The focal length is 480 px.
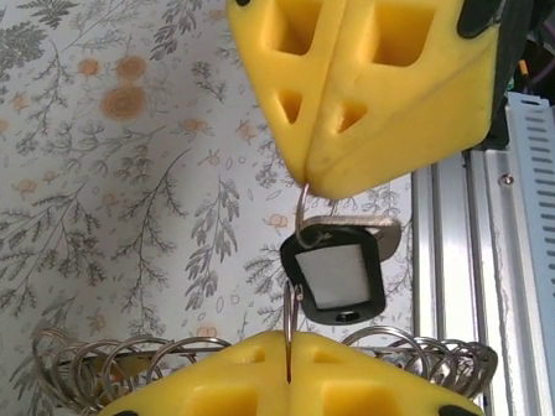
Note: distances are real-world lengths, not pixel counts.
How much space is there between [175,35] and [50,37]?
120 millimetres

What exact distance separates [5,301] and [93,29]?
10.63 inches

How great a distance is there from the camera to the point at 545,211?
1.285 feet

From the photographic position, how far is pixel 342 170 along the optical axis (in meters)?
0.09

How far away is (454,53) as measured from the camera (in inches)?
2.91

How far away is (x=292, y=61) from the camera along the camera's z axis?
0.282 feet

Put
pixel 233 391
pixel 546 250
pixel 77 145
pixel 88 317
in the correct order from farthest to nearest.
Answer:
pixel 77 145
pixel 546 250
pixel 88 317
pixel 233 391

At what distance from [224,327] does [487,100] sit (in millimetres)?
286

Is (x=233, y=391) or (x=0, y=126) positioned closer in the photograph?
(x=233, y=391)

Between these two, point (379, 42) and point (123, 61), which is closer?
point (379, 42)

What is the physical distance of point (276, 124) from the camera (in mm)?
89

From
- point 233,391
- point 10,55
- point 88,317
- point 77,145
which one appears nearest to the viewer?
point 233,391

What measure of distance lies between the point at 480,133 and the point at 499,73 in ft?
0.04

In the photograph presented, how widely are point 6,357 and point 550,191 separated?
43.1 centimetres

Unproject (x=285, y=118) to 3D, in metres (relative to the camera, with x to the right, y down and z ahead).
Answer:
(0.001, -0.017, 0.088)

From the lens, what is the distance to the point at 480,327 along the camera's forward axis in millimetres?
348

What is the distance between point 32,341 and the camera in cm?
32.8

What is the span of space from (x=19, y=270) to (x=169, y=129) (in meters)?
0.16

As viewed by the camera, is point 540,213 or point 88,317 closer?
point 88,317

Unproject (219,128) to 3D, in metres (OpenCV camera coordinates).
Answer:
(-0.050, -0.070, 0.416)

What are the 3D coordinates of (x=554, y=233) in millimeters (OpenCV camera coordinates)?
(221, 20, 383)

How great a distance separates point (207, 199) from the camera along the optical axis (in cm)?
38.5

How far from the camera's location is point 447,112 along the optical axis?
82 millimetres
